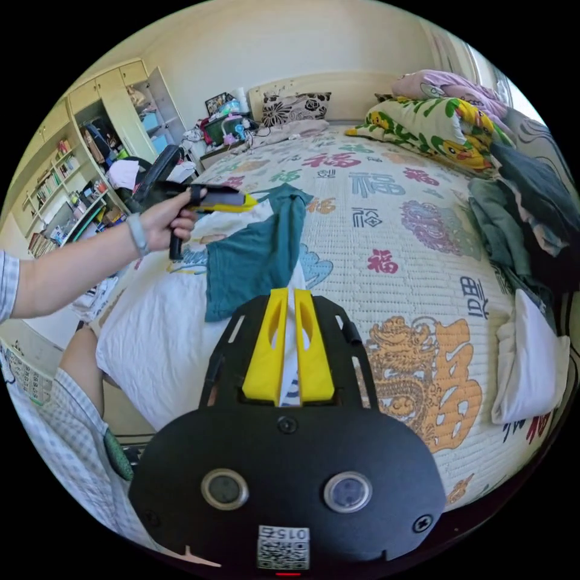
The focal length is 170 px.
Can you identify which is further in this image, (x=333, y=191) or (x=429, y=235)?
(x=333, y=191)

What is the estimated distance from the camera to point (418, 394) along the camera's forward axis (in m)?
0.146

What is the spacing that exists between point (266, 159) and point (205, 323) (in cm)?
85.5

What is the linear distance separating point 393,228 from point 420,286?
0.435 feet

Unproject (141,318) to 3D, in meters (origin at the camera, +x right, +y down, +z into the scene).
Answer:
(-0.343, 0.050, 0.297)

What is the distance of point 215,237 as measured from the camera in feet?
1.214

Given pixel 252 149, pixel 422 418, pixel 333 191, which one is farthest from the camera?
pixel 252 149

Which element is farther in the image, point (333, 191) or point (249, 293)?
point (333, 191)

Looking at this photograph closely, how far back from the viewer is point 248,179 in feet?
1.841

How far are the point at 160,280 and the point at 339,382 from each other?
1.470 ft

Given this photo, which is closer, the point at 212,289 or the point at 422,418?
the point at 422,418

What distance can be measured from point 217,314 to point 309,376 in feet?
0.739

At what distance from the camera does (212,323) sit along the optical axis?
25.0 cm

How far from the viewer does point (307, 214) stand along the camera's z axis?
34.1 cm

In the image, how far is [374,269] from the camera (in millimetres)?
241

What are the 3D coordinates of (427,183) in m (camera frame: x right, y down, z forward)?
(0.415, -0.345, 0.361)

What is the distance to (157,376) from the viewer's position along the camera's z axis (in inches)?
8.75

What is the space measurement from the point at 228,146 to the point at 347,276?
1984 millimetres

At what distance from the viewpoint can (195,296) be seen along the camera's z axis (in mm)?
287

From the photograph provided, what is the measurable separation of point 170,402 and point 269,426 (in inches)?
10.68

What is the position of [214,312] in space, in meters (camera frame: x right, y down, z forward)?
(-0.126, 0.025, 0.257)

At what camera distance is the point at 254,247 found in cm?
30.5

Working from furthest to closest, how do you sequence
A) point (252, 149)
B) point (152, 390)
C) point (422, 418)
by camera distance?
point (252, 149) > point (152, 390) > point (422, 418)
